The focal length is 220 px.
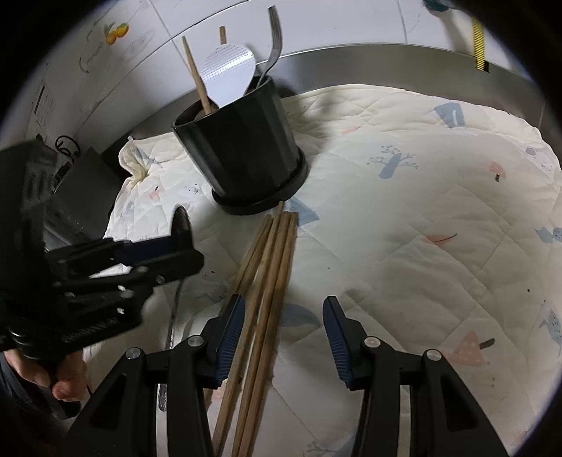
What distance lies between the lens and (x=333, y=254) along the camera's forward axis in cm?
16.3

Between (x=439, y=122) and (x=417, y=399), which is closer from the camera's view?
(x=417, y=399)

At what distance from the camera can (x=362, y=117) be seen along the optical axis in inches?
9.37

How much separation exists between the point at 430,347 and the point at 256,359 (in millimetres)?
117

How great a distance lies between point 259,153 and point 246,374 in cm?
17.2

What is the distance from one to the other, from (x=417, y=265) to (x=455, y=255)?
37 millimetres

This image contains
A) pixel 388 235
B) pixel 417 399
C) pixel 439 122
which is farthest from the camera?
pixel 439 122

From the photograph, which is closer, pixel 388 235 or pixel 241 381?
pixel 241 381

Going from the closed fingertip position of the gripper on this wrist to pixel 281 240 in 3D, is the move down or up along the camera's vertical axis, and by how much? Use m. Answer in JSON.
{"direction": "up", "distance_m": 0.038}

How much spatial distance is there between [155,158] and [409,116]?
45.5 cm

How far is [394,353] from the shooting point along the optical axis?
0.216ft

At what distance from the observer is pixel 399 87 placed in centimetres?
20.7

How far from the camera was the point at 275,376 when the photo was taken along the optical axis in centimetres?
12.4

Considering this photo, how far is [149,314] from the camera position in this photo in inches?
7.22

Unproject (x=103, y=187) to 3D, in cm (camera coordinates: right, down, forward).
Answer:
(-38.4, -11.5, 33.0)

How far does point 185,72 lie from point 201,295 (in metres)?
0.346

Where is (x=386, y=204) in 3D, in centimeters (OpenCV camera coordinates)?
(9.2, -3.2, 17.2)

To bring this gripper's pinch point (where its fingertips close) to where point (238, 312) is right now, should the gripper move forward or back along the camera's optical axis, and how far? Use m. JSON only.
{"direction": "back", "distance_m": 0.022}

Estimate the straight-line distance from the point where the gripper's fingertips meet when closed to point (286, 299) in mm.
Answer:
25

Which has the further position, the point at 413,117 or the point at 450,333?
the point at 413,117

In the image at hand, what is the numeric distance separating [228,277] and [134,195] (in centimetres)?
33.8

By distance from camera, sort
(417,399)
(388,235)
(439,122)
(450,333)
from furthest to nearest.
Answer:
1. (439,122)
2. (388,235)
3. (450,333)
4. (417,399)

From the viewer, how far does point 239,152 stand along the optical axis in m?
0.161

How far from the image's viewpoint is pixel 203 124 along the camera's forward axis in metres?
0.136

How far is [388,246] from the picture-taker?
0.151 metres

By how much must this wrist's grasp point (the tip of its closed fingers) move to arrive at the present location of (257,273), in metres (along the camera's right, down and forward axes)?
(-0.021, -0.011, 0.041)

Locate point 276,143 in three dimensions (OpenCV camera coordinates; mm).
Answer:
(-5, -86, 174)
